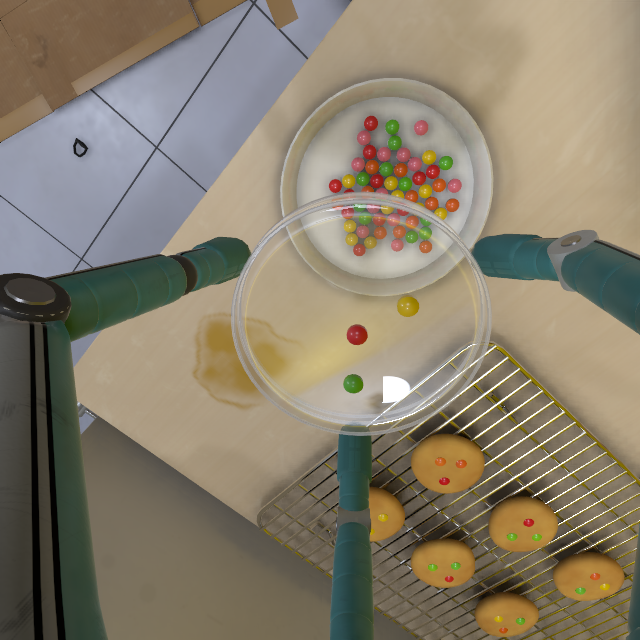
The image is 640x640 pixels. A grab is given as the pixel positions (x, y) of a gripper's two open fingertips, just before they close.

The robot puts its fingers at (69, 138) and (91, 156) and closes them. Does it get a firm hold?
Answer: Yes

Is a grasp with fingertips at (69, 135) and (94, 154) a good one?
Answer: Yes

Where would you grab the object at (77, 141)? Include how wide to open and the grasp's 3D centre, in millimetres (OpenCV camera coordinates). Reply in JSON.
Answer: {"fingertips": [[69, 139], [91, 155]], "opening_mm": 59, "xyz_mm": [-559, -403, 1004]}

